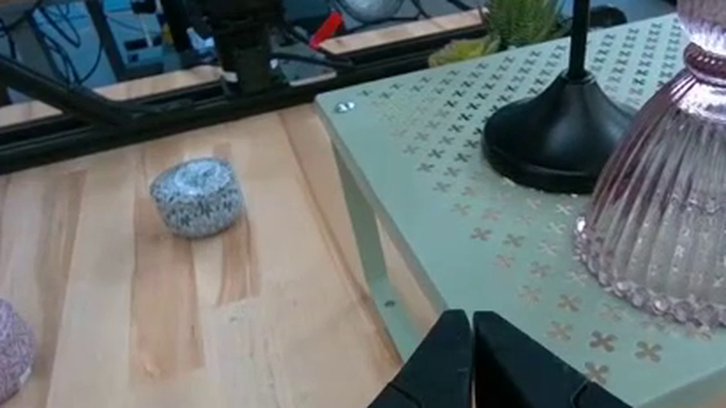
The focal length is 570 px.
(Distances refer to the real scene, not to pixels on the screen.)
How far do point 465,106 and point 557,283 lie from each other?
0.123 m

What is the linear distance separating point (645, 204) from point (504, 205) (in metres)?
0.059

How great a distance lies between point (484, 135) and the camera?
0.228m

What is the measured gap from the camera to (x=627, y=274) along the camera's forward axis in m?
0.150

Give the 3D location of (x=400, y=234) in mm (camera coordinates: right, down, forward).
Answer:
(13, 10, 196)

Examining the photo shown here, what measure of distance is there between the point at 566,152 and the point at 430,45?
1.712 ft

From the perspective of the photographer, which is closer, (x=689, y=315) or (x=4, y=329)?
(x=689, y=315)

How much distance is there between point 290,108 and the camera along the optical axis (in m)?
0.629

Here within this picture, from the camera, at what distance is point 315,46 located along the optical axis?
0.693 m

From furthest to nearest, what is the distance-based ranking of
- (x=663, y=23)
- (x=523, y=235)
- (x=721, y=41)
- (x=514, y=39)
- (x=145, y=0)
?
(x=145, y=0) → (x=514, y=39) → (x=663, y=23) → (x=523, y=235) → (x=721, y=41)

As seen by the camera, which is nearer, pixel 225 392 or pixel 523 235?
pixel 523 235

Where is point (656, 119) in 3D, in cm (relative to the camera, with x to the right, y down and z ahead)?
(7.8, -2.3, 14.7)

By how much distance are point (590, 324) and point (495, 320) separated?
0.211ft

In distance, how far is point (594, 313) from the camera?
0.150 m

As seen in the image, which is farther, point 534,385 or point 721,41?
point 721,41

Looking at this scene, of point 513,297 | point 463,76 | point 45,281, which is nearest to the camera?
point 513,297

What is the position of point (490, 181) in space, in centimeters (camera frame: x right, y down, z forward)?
(4.8, -0.9, 21.3)

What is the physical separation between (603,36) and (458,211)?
0.607ft

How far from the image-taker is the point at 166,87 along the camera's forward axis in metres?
0.693

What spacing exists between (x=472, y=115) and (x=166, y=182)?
0.273 metres

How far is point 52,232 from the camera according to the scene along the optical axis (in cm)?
49.0

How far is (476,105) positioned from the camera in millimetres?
266

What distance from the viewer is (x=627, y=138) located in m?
0.156
